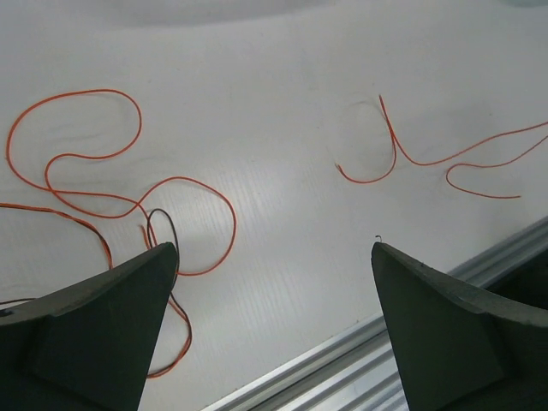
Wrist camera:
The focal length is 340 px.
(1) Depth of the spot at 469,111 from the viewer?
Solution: roughly 0.44m
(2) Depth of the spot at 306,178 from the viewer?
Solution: roughly 0.36m
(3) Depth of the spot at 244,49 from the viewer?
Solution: roughly 0.33m
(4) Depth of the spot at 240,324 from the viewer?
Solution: roughly 0.33m
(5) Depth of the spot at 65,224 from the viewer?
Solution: roughly 0.28m
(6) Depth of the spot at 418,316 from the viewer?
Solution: roughly 0.10m
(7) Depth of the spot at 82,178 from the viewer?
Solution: roughly 0.28m
